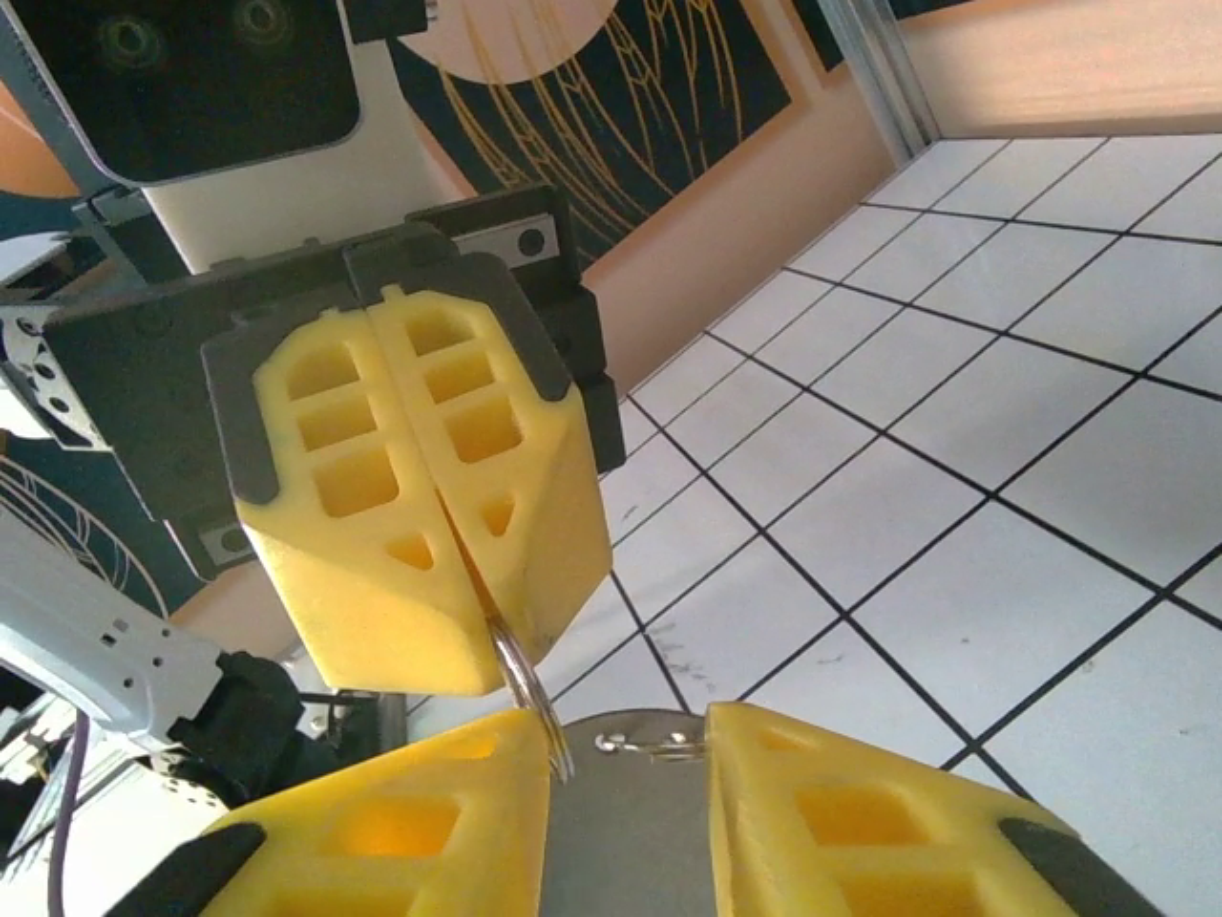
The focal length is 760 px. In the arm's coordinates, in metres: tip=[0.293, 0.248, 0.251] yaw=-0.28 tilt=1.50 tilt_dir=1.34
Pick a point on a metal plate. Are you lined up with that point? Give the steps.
Metal plate: pixel (634, 854)
Spot straight below the gripper: below the picture
Gap right in the picture ~ -0.146 m
Gap up in the picture ~ 0.154 m
Picture right, in the arm's axes = (cos(yaw), sin(yaw)) = (cos(-0.28), sin(-0.28)) = (0.961, -0.276)
Picture up, in the arm's axes = (-sin(yaw), cos(yaw)) = (0.276, 0.961)
Move = gap right * picture right + gap up * picture up = -0.146 * (0.961, -0.276) + 0.154 * (0.276, 0.961) = (-0.098, 0.188) m
Target = tip + move = (0.293, 0.248) + (-0.098, 0.188) = (0.195, 0.436) m
Length of the move = sqrt((-0.098)**2 + 0.188**2) = 0.212 m
Lined up (within 0.02 m)? 0.212 >= 0.02, so no
